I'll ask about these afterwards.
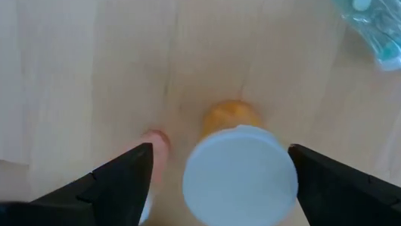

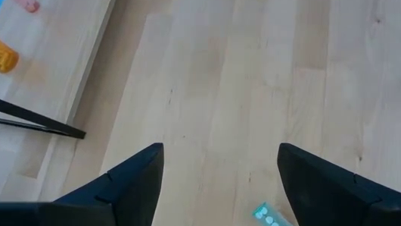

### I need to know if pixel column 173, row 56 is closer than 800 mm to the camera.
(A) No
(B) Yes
(B) Yes

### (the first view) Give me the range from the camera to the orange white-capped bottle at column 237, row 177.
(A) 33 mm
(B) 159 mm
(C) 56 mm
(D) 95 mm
(D) 95 mm

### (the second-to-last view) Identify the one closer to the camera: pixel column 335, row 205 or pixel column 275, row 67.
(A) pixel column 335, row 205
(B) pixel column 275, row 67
(A) pixel column 335, row 205

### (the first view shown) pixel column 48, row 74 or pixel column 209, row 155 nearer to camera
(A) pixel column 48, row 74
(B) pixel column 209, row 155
(B) pixel column 209, row 155

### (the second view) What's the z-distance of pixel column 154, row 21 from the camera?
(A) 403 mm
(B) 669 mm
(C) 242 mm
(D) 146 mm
(A) 403 mm

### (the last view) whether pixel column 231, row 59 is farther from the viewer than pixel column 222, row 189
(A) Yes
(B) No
(A) Yes

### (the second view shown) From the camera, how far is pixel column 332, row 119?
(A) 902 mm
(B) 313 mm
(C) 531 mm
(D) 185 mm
(B) 313 mm

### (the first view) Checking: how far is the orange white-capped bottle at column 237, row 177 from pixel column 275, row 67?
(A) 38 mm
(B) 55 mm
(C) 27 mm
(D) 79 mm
(D) 79 mm

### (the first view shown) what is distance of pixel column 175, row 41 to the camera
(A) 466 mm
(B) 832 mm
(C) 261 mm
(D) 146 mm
(D) 146 mm

